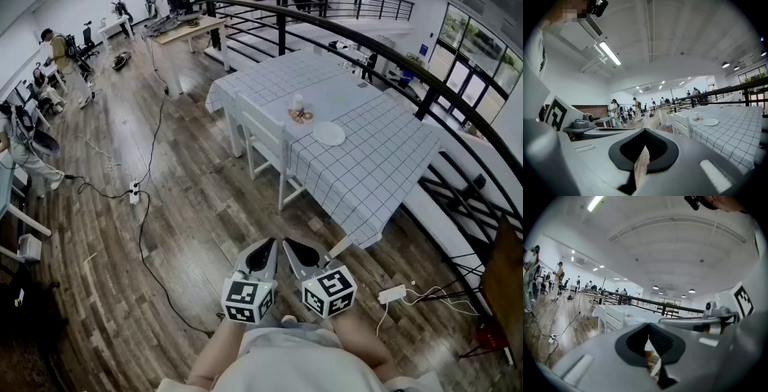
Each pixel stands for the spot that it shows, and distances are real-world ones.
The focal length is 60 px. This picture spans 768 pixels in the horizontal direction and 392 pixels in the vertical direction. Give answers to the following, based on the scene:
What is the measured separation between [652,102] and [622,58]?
371.8cm

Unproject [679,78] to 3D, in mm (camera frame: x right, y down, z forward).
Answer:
(1910, -1178, 2846)

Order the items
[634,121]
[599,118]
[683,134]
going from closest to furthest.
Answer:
[683,134], [599,118], [634,121]

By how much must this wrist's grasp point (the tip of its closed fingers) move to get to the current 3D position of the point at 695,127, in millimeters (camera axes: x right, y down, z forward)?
(438, 191, 270)

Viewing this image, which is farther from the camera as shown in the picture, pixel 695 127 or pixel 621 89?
pixel 621 89

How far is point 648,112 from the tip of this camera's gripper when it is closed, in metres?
5.024

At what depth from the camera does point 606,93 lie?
9.516 feet

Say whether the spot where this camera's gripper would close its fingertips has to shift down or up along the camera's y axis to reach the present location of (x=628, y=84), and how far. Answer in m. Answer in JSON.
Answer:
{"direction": "up", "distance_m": 0.871}

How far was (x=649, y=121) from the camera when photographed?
325.3 centimetres

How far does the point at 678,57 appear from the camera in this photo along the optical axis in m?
2.767

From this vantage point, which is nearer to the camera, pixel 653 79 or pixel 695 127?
pixel 695 127

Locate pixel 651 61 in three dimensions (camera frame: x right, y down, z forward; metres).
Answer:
(0.333, -2.154, 2.890)

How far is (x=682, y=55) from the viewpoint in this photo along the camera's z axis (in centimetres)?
271.4

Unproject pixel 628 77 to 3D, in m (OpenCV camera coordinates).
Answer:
(-0.951, -1.273, 3.114)

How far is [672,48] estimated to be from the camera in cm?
221.4

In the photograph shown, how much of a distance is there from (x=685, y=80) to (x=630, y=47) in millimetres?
4656

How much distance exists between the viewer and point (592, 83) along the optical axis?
2094 mm

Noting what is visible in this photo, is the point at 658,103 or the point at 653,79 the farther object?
the point at 658,103

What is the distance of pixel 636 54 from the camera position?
2.334 metres

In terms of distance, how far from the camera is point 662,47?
214.7cm

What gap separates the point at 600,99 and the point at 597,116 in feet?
2.810

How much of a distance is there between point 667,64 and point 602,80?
377.0 centimetres

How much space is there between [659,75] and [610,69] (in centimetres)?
266.7

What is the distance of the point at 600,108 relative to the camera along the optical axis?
2368 mm

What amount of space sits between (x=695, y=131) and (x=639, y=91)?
184.10 inches

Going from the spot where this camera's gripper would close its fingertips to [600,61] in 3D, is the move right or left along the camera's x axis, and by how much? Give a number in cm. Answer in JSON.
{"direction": "left", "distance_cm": 163.4}

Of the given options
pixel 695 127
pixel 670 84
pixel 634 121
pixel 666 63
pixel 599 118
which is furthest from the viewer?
pixel 670 84
